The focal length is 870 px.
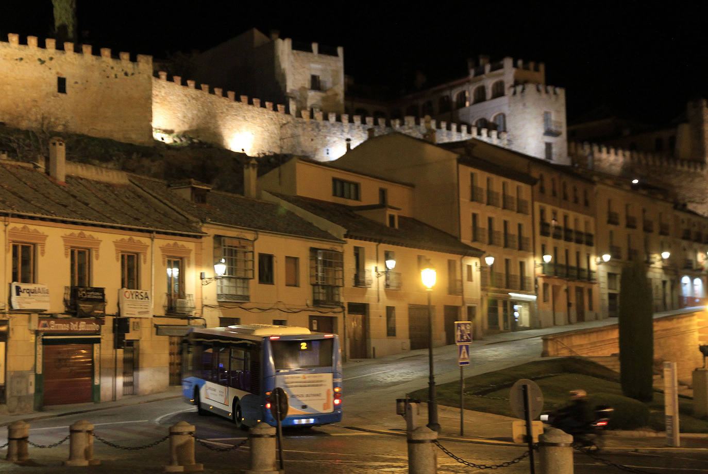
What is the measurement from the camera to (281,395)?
1412 centimetres

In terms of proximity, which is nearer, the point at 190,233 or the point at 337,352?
the point at 337,352

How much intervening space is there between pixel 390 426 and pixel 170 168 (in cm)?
4888

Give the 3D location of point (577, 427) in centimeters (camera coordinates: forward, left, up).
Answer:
(1794, -462, -395)

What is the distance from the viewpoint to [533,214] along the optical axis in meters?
54.3

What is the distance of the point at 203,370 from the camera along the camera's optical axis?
73.3 ft

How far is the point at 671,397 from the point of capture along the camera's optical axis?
19422 mm

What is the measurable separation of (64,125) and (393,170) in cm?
2857

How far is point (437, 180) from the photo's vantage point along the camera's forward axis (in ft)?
159

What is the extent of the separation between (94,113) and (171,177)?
8467 mm

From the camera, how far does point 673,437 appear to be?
19188 millimetres

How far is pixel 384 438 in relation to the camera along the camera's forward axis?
19234 millimetres

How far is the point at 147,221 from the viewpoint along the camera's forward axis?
99.0 ft

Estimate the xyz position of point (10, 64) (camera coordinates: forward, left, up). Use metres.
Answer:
(64.25, 25.43, 12.76)

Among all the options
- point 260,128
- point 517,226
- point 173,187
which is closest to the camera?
point 173,187

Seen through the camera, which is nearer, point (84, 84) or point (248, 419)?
point (248, 419)

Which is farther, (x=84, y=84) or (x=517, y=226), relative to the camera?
(x=84, y=84)

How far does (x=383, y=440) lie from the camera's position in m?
18.9

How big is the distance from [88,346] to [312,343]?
10.9 meters

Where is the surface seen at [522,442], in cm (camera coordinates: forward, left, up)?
(1376, -267, -326)

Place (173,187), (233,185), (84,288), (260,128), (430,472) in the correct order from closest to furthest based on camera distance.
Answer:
(430,472) < (84,288) < (173,187) < (233,185) < (260,128)

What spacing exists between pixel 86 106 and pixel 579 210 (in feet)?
124

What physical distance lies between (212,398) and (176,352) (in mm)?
9345
